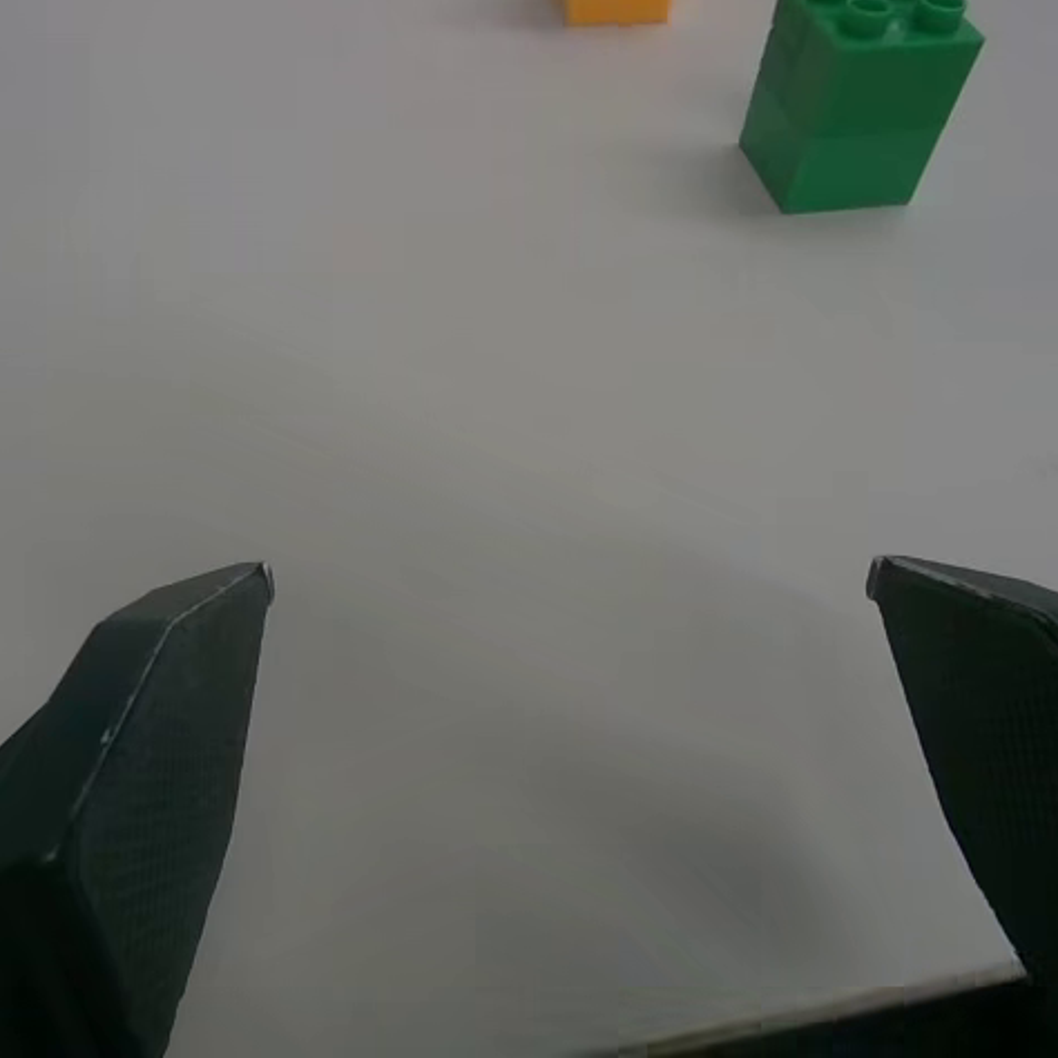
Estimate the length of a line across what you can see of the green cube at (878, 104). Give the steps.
Physical size ~ 3.9 cm
Edge pixels: (757, 72), (944, 122)
Size in the image = sqrt((944 - 757)**2 + (122 - 72)**2) = 194 px
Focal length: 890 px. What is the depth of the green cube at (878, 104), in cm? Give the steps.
Depth = focal length * physical size / size in the image = 890 * 3.9 / 194 = 17.9 cm
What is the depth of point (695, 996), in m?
0.088
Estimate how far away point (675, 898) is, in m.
0.093
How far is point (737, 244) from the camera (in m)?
0.177
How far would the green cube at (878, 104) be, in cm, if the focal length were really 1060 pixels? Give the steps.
Depth = focal length * physical size / size in the image = 1060 * 3.9 / 194 = 21.3 cm
